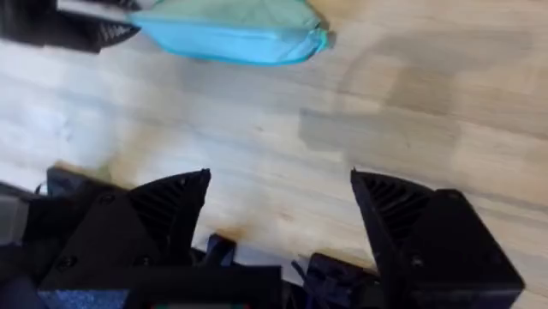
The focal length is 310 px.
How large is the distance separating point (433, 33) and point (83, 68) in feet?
1.689

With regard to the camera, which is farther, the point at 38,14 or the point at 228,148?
the point at 228,148

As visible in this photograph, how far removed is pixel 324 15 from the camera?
15.48 inches

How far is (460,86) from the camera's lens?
374 mm

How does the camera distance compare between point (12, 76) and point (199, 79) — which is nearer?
point (199, 79)

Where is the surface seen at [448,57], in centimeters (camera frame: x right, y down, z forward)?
(20.2, -11.0, 37.0)

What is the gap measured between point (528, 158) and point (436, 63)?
6.25 inches

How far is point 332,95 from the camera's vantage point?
0.415 metres

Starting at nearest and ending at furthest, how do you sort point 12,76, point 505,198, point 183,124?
point 505,198
point 183,124
point 12,76

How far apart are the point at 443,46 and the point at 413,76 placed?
4.6 centimetres

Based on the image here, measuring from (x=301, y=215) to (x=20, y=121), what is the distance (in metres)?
0.535

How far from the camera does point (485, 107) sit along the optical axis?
0.373 metres

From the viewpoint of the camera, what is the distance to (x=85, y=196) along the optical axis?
1.748ft

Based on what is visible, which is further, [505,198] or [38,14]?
[505,198]

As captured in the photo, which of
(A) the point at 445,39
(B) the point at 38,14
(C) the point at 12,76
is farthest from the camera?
(C) the point at 12,76

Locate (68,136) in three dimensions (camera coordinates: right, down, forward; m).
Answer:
(-0.368, -0.024, 0.550)

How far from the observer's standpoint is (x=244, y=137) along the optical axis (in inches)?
18.26

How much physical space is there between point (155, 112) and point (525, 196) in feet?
1.711

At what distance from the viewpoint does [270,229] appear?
493mm

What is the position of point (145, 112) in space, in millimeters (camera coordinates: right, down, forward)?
(-210, -59, 497)

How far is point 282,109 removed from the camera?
0.438 metres

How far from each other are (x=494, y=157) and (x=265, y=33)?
31.2 centimetres

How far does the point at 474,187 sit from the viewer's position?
39.8cm
